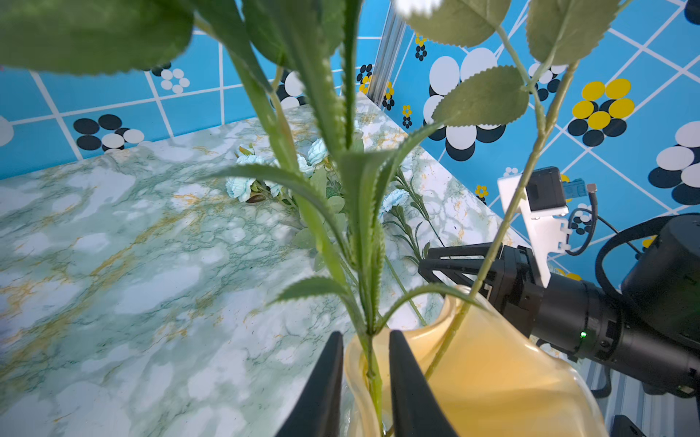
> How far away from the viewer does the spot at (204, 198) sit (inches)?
Approximately 15.1in
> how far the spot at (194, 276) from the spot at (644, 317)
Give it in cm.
Approximately 44.6cm
